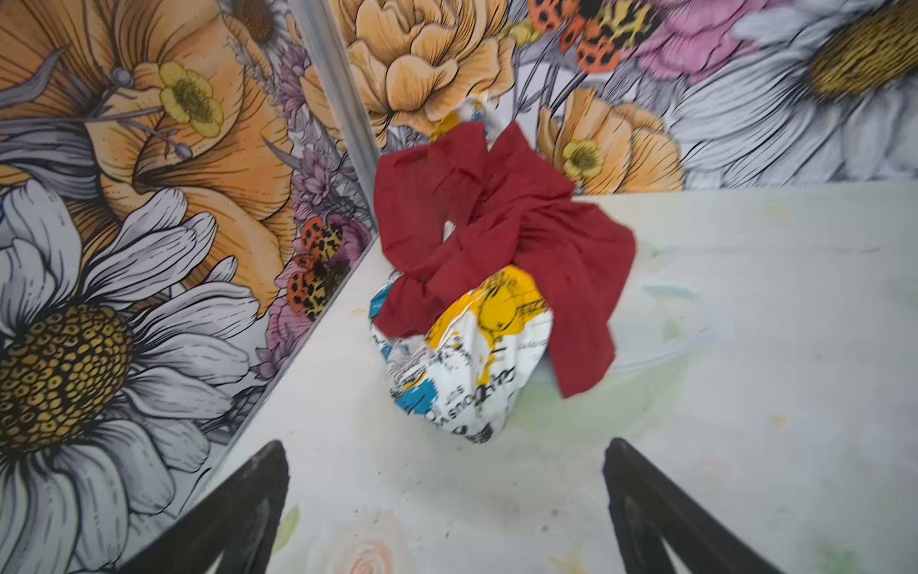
<question>Which way is the red cloth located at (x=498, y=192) from the fingertips, left or right, and how far?
(A) 7.0 centimetres right
(B) 7.0 centimetres left</question>
<answer>(A)</answer>
<question>What is the depth value of the red cloth?
(A) 42.2 centimetres
(B) 72.7 centimetres
(C) 125.5 centimetres
(D) 216.4 centimetres</question>
<answer>(A)</answer>
